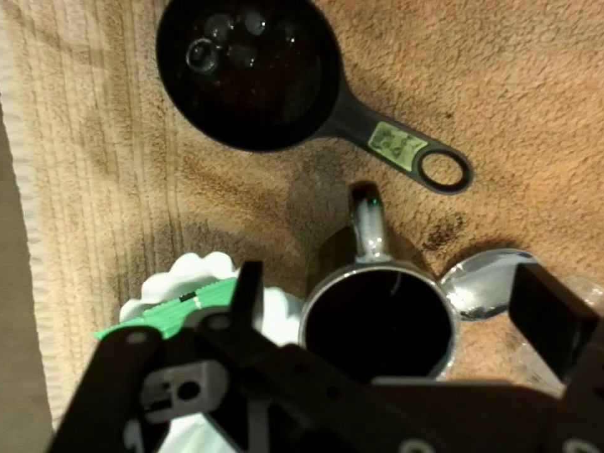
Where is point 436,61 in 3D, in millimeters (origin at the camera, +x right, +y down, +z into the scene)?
(72, -89, 250)

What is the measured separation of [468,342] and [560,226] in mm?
91

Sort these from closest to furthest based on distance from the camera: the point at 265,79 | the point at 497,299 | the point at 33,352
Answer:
1. the point at 265,79
2. the point at 497,299
3. the point at 33,352

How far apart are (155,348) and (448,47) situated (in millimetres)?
219

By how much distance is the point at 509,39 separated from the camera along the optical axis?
0.244m

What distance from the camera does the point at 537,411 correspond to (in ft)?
0.288

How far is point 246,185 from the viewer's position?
280 millimetres

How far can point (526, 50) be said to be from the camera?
245 mm

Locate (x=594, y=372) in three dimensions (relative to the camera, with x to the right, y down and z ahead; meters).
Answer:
(0.057, 0.028, 0.090)

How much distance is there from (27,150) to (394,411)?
0.941 ft

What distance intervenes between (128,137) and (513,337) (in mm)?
269

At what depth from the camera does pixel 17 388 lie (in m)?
1.292

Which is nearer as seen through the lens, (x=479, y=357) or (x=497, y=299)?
(x=497, y=299)

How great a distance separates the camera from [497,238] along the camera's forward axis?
0.277 metres

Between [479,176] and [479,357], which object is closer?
[479,176]

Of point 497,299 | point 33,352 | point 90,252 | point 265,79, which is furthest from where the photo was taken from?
point 33,352

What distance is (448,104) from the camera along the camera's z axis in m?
0.257

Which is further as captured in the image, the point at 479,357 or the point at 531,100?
the point at 479,357

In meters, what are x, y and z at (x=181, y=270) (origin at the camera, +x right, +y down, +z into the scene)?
(-0.071, 0.026, 0.273)

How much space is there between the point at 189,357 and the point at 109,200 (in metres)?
0.207

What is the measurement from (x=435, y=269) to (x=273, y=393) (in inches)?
8.72

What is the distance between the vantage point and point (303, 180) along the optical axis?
27.6cm

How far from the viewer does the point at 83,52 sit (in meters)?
0.262
